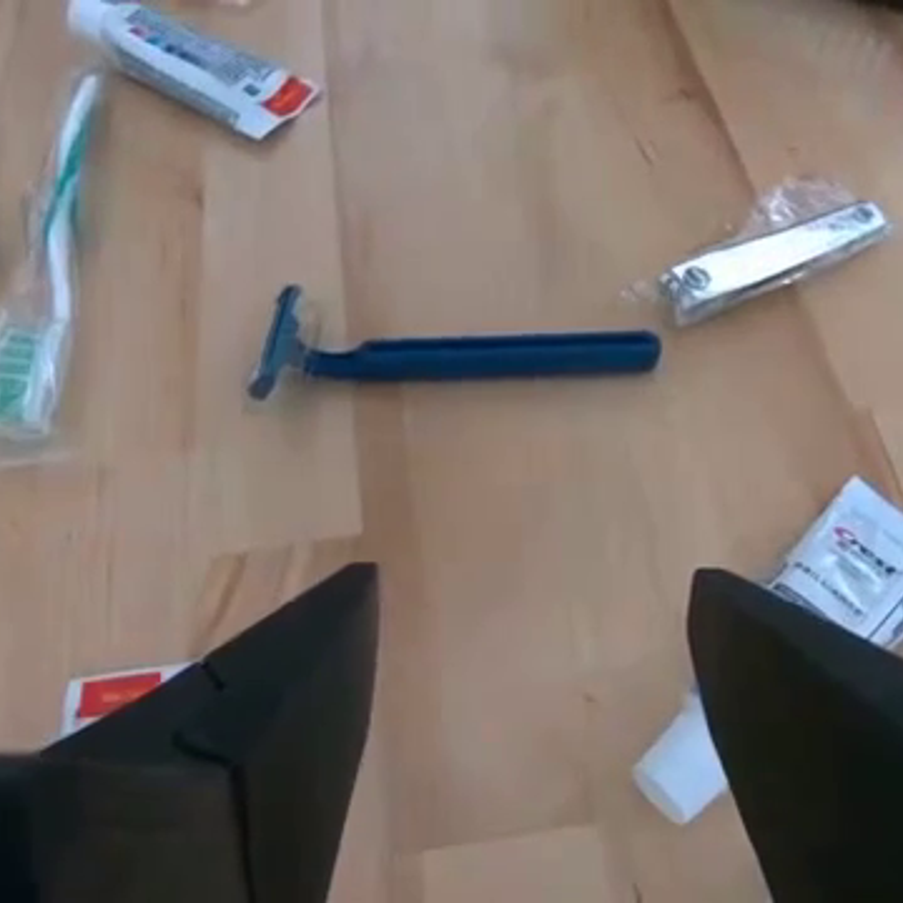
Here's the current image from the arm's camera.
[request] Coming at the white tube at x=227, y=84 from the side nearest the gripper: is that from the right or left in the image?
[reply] right
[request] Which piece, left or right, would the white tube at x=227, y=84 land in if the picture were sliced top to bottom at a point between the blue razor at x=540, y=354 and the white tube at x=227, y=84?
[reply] left
